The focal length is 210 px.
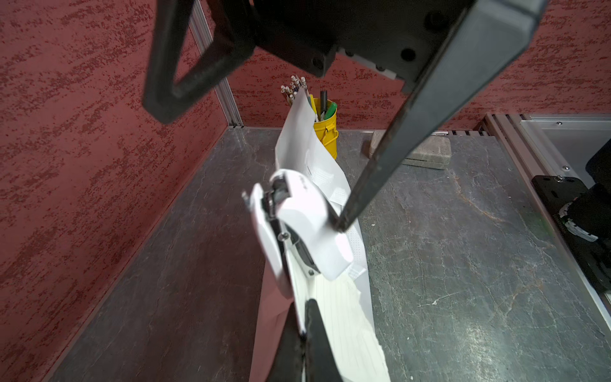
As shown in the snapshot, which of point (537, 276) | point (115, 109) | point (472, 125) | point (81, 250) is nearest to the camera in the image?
point (537, 276)

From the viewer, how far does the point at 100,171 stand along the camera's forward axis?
1.183 feet

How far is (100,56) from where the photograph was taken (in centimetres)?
35.0

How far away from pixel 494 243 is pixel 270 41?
16.82 inches

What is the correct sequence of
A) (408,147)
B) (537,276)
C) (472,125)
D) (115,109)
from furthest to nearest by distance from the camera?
(472,125) > (115,109) > (537,276) > (408,147)

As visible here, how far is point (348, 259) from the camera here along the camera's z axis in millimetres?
90

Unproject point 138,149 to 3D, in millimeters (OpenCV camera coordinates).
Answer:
(-325, -74, 423)

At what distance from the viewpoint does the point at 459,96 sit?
6.7cm

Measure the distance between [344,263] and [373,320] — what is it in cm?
26.7

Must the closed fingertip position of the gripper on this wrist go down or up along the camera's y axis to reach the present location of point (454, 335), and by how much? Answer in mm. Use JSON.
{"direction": "down", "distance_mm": 127}

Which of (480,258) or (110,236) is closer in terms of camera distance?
(480,258)

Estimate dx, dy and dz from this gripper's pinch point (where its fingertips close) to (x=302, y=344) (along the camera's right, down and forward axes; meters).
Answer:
(0.000, -0.001, -0.022)

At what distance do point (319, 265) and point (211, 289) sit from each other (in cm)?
33.5

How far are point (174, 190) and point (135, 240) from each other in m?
0.130

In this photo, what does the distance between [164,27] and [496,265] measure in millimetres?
457

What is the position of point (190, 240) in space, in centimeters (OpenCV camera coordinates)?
(-22.0, 9.3, 41.9)

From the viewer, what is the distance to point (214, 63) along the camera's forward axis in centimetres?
11.9

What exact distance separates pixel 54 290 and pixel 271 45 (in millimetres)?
457

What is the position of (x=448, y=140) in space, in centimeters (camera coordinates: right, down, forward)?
(31.7, -10.1, 46.7)

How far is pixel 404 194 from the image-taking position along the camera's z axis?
0.431m

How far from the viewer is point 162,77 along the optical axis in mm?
93

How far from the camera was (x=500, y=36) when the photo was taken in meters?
0.062

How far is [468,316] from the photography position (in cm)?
28.9

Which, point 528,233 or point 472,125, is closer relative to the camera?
point 528,233

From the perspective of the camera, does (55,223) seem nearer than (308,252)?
No

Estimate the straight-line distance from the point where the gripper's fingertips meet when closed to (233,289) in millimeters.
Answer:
297

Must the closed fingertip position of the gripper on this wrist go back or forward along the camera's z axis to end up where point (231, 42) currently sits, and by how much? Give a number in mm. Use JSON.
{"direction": "forward", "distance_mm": 28}
